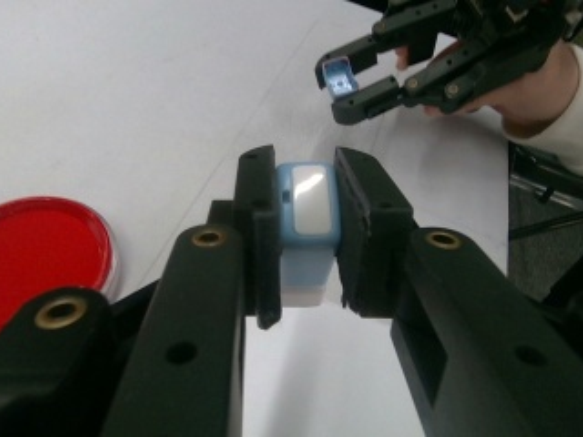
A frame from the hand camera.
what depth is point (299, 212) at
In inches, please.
From the lens, point (299, 212) is about 4.0 in away.
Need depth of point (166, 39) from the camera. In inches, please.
Point (166, 39) is at a depth of 12.9 in.
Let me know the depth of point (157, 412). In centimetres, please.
From where the picture was taken, point (157, 412) is about 4.5 cm away.
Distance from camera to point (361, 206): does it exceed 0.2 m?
no
